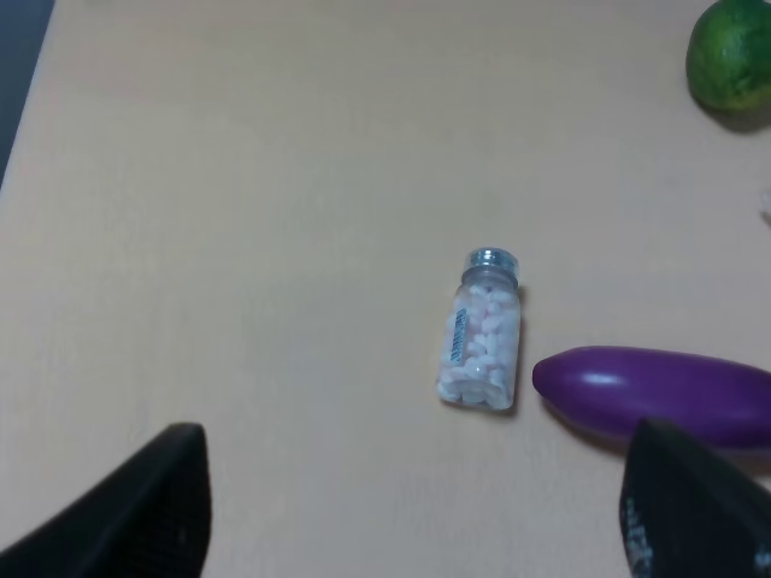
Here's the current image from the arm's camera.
How big is the bottle at (477,367) along its longest side? A rough figure will do.
8 centimetres

Let me know the depth of the eggplant at (604,390). A rough figure will do.
34 centimetres

Judging from the image, how far is the eggplant at (604,390) from the bottle at (477,367)? A rough figure will do.
6 centimetres

Is the bottle at (477,367) more than 9 centimetres wide, edge to edge? Reply YES or NO.
NO

